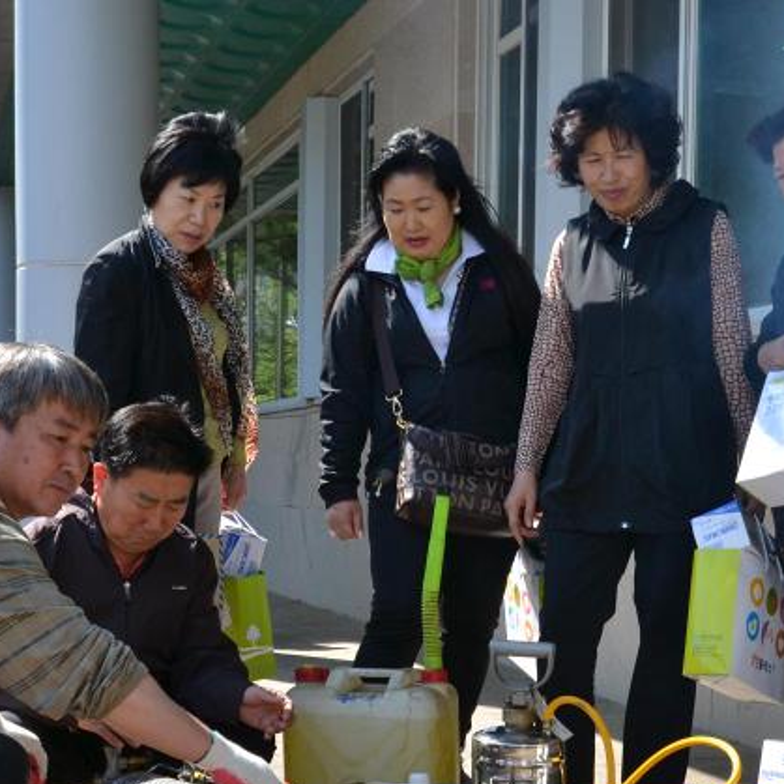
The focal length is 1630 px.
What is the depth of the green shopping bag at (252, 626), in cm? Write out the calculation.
Opposite edges: (244, 575), (257, 681)
Physical size ~ 29.7 cm
Size in the image = sqrt((257 - 244)**2 + (681 - 575)**2) = 107 px
Depth = focal length * physical size / size in the image = 1630 * 29.7 / 107 = 452.4 cm
